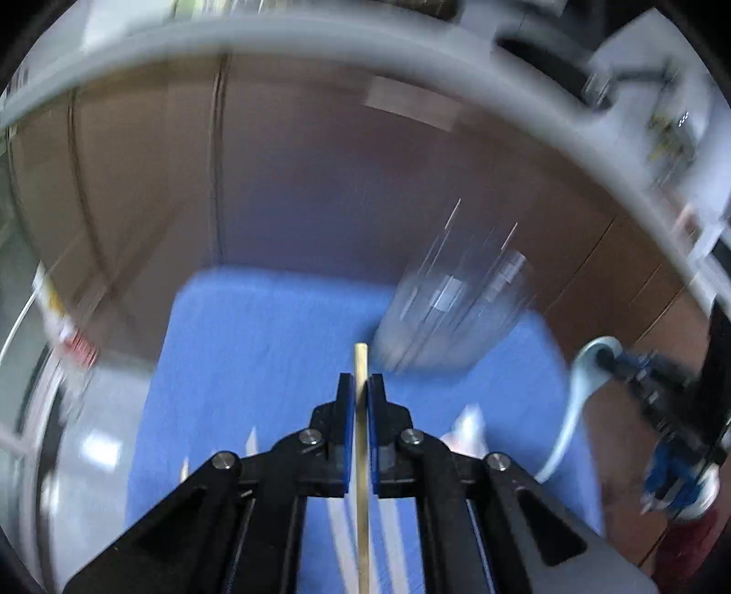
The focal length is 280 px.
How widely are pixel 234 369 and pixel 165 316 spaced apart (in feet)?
0.94

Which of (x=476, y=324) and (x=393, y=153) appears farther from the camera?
(x=476, y=324)

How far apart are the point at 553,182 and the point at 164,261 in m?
0.56

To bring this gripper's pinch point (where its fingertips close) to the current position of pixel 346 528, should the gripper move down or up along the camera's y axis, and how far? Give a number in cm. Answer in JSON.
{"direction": "down", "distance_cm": 17.0}

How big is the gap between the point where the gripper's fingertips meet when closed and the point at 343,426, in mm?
48

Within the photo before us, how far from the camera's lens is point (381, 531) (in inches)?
8.00

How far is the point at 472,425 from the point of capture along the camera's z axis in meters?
0.30

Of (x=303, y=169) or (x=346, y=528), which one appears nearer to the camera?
(x=346, y=528)

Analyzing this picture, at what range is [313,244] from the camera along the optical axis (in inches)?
13.70

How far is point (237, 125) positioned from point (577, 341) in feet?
2.62

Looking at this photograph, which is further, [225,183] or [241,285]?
[241,285]

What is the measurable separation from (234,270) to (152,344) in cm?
35.9

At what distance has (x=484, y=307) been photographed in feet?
0.92

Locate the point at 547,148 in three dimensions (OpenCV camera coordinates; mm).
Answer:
(218, -187, 237)

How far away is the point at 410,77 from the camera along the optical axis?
19.6 centimetres

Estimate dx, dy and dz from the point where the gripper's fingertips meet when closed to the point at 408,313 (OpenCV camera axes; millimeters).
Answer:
(46, -29, 141)

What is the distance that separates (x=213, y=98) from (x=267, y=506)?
0.32 meters

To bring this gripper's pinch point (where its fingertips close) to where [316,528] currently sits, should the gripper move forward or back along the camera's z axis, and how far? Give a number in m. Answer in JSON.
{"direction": "forward", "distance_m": 0.064}

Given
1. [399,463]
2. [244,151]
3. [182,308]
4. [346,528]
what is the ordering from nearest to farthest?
1. [399,463]
2. [346,528]
3. [244,151]
4. [182,308]

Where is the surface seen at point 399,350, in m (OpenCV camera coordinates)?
(0.042, 0.047, 0.306)

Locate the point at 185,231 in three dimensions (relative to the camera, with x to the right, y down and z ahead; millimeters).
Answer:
(-237, -102, 315)

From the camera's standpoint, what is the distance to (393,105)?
0.22 meters

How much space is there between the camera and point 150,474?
17.5 cm

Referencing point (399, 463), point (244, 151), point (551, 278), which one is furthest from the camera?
point (551, 278)

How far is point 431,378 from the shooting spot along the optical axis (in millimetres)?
338

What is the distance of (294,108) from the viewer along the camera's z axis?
0.22 meters

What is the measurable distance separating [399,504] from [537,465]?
0.660 feet
